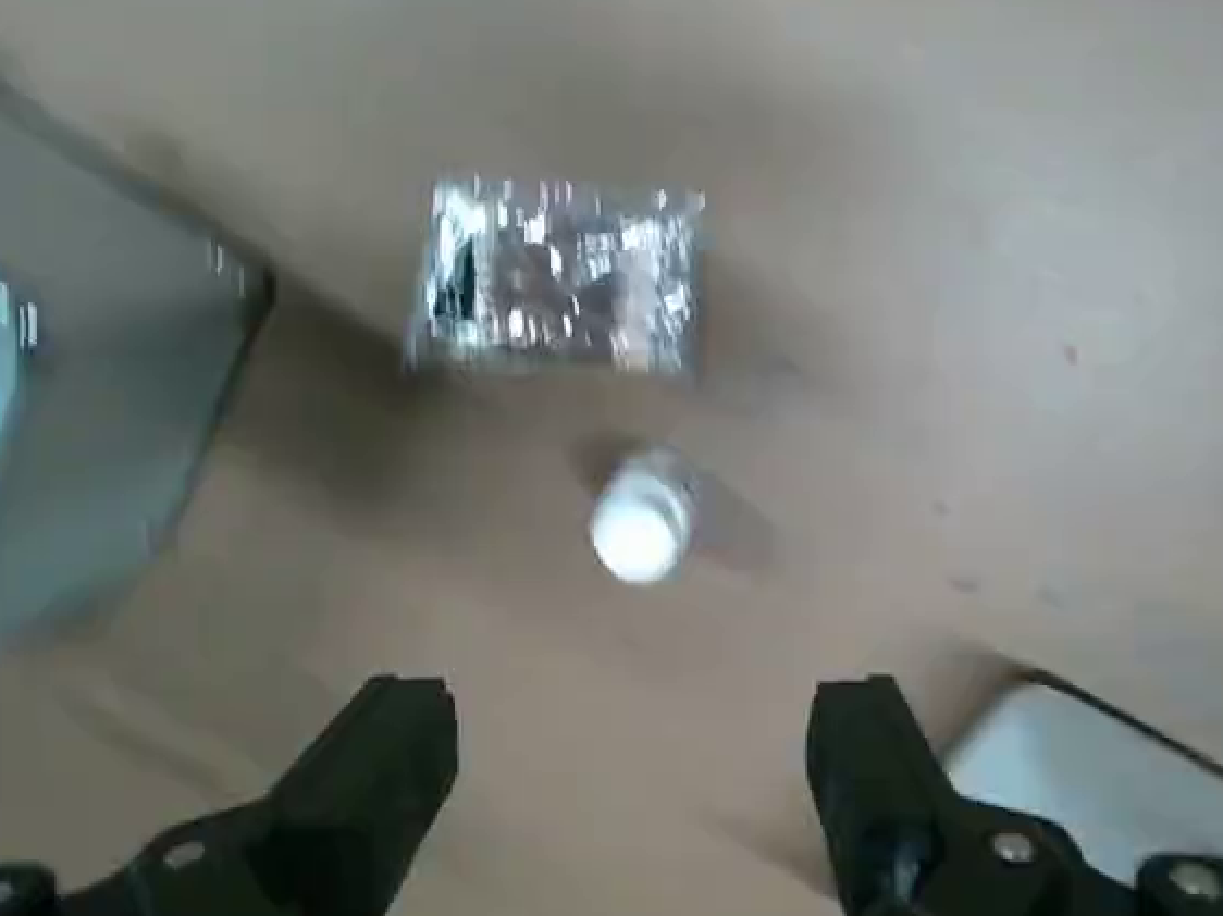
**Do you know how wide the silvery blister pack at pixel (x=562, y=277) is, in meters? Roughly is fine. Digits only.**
0.07

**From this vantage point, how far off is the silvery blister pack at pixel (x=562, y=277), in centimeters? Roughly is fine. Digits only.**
34

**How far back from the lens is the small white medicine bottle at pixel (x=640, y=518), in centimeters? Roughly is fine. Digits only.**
30

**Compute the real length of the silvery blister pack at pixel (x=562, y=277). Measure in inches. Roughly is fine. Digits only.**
5

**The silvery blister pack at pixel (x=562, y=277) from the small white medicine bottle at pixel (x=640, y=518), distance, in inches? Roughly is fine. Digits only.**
4

